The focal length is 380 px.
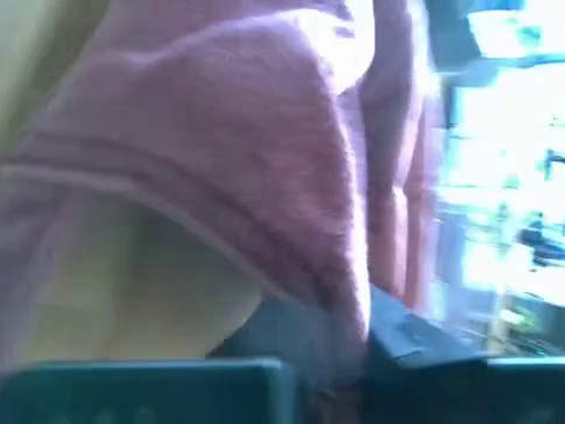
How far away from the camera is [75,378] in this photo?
3.4 centimetres

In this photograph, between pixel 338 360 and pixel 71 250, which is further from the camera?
pixel 71 250

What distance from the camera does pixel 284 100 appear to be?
86 mm

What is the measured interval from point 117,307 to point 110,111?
6.2 cm

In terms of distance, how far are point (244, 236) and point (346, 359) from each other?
3.3 centimetres

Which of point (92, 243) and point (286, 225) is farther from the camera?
point (92, 243)

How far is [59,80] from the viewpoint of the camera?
103 millimetres

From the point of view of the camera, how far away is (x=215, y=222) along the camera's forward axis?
87mm

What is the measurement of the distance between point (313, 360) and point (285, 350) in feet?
0.043

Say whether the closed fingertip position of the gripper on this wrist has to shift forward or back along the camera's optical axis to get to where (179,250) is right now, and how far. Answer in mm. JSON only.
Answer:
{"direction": "forward", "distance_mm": 25}

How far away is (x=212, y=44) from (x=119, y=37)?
1.13 inches

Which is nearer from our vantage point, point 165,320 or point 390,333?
point 390,333

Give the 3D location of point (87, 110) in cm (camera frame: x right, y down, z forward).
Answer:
(-4.7, -2.5, 9.2)

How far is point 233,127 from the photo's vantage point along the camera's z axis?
0.284ft

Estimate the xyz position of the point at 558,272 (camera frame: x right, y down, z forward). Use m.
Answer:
(2.148, 0.473, 2.913)

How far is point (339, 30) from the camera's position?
0.333ft

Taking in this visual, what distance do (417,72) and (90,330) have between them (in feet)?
0.480

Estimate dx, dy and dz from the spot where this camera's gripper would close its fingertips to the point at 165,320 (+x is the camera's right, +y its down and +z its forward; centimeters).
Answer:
(-5.3, 1.9, 2.5)

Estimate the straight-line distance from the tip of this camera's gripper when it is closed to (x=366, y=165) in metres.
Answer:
0.055

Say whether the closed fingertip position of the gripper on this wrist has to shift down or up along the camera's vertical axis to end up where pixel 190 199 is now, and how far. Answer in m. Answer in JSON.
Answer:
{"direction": "up", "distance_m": 0.022}

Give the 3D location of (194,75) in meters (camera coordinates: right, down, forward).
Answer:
(-0.020, -0.031, 0.088)

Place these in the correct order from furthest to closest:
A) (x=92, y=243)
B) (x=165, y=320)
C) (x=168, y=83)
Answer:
(x=165, y=320)
(x=92, y=243)
(x=168, y=83)

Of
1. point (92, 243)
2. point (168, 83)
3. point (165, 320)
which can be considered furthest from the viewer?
point (165, 320)

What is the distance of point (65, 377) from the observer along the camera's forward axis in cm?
3.4

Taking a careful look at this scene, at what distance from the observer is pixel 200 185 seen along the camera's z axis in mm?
88

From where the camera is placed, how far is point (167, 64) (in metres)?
0.089
